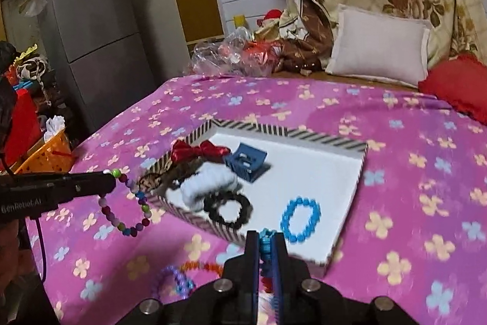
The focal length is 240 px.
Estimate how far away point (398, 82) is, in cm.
71.4
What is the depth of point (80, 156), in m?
0.60
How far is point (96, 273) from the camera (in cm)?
27.4
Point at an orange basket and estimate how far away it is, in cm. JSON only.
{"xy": [58, 159], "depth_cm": 50.7}
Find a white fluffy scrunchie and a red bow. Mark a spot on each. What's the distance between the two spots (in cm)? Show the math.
White fluffy scrunchie: at (214, 177), depth ≈ 34.5 cm
Red bow: at (182, 151), depth ≈ 41.1 cm
Difference across the image ≈ 8.7 cm
Depth difference = 41.1 - 34.5 = 6.6 cm
Straight-line distance = √(difference across the image² + depth difference²) = √(8.7² + 6.6²) = 10.9 cm
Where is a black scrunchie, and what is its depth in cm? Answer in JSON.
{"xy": [212, 202], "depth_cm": 32.8}
